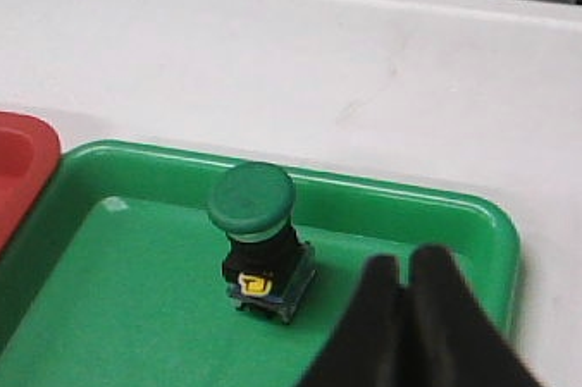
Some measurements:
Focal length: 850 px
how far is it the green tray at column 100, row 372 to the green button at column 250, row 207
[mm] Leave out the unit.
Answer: 116
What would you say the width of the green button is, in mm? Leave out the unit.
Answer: 36
